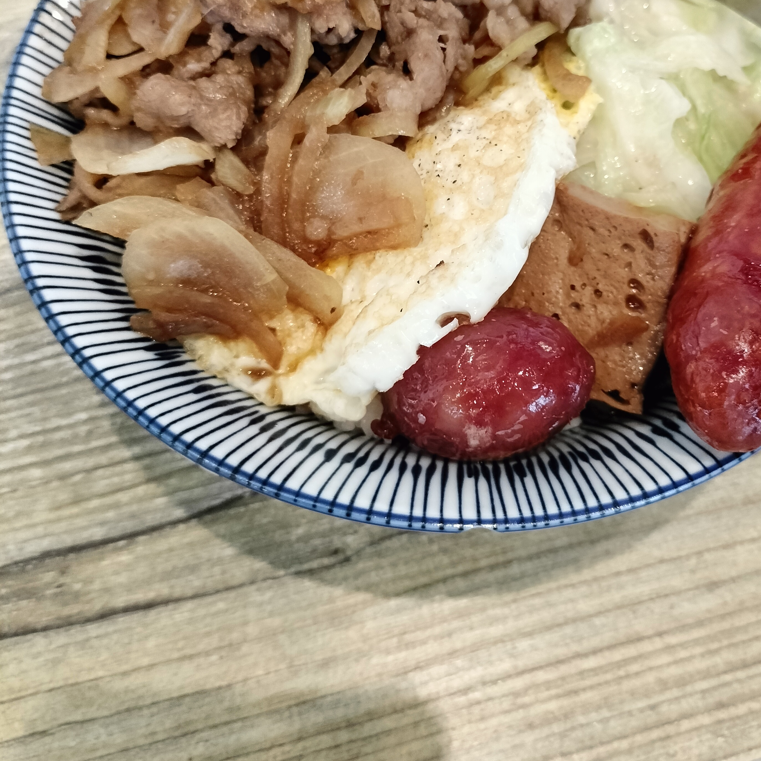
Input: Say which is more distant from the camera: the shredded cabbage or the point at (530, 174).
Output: the shredded cabbage
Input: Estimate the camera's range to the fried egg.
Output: 0.254 m
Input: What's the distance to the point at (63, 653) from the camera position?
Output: 0.256 m
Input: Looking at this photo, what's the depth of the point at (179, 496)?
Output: 0.276 m
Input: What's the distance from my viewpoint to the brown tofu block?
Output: 0.275 m
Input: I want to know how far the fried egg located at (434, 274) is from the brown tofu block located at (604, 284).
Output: 0.044 m
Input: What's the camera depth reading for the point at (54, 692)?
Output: 0.251 m
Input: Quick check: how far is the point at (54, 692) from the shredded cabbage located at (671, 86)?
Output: 0.202 m
